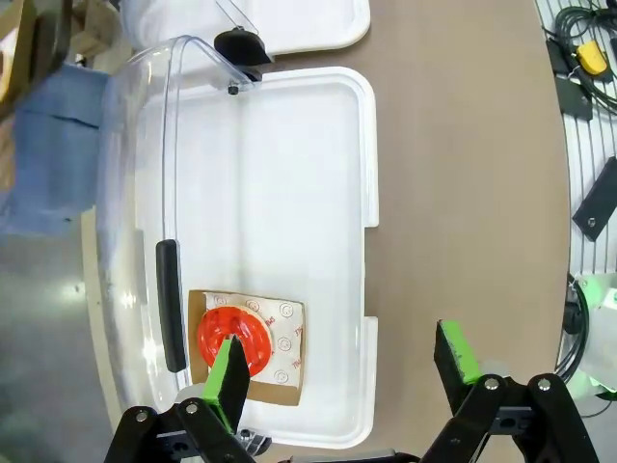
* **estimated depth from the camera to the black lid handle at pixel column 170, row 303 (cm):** 22.0
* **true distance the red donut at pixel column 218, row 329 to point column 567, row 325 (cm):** 53.2
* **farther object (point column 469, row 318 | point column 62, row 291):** point column 62, row 291
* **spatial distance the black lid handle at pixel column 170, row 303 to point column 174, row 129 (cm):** 12.1
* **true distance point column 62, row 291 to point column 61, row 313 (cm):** 13.0
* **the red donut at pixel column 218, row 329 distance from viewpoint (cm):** 38.7
